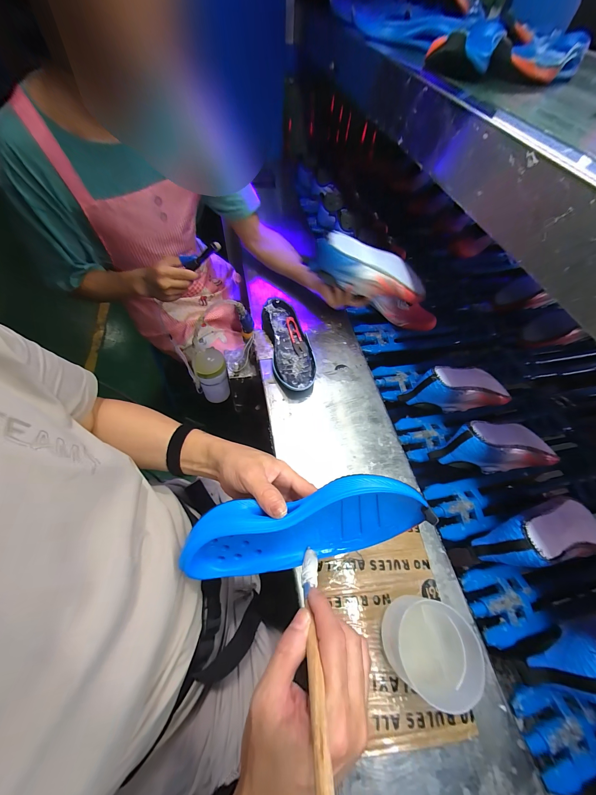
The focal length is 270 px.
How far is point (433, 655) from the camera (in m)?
0.286
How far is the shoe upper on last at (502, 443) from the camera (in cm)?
48.7
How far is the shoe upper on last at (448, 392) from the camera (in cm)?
56.4
